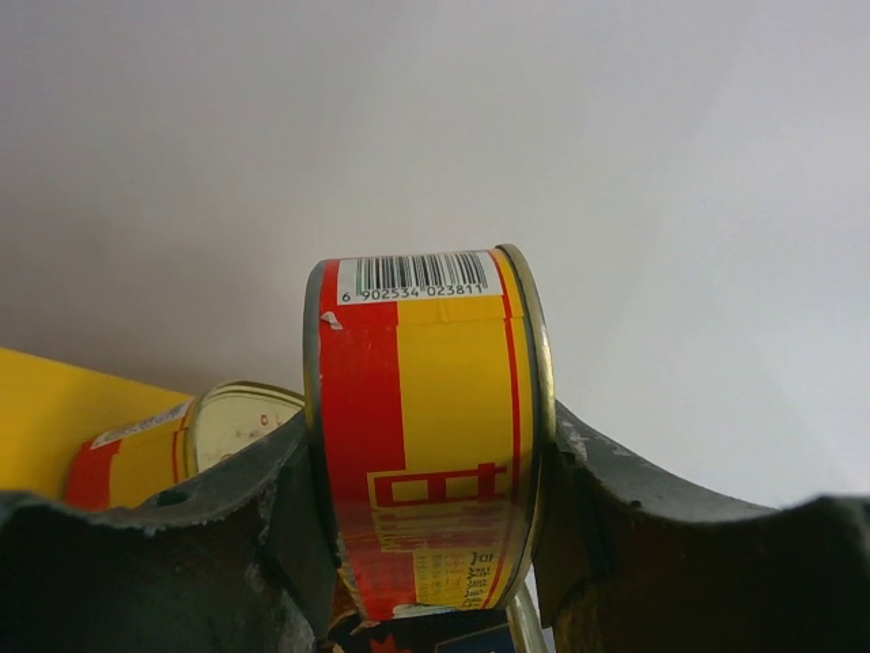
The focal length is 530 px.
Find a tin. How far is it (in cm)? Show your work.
Pixel: (430, 411)
Endpoints: (313, 443), (554, 423)
Apparent size = √((554 − 313)² + (443 − 423)²) = 242 px
True size ≈ 4.6 cm
Distance = focal length × true size / apparent size = 530 × 4.6 / 242 = 10.1 cm
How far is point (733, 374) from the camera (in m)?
0.42
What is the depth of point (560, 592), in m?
0.09
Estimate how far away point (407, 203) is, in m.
0.33
